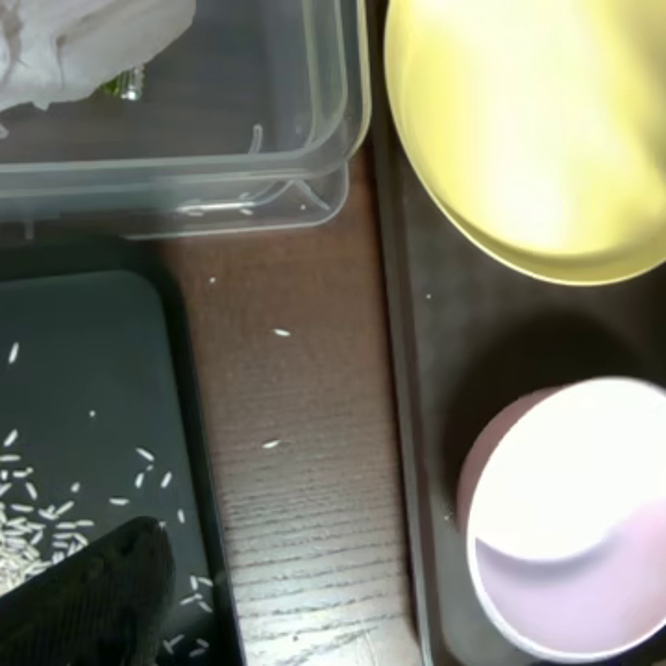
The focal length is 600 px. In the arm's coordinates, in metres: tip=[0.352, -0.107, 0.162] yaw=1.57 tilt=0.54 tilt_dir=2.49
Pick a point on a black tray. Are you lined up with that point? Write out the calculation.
Black tray: pixel (95, 391)
Where the gripper would land: (281, 400)
Gap right in the image ≈ -0.071 m
Gap up in the image ≈ 0.006 m
Image right, in the arm's axes = (cos(yaw), sin(yaw)) = (cos(1.57), sin(1.57)) = (0.001, 1.000)
Image up, in the arm's axes = (-sin(yaw), cos(yaw)) = (-1.000, 0.001)
Move = gap right × image right + gap up × image up = -0.071 × (0.001, 1.000) + 0.006 × (-1.000, 0.001) = (-0.006, -0.071) m
Goal = tip + move = (0.352, -0.107) + (-0.006, -0.071) = (0.346, -0.178) m
Length of the move = √((-0.006)² + (-0.071)²) = 0.071 m
Lined up (within 0.02 m)? 0.071 ≥ 0.02, so no
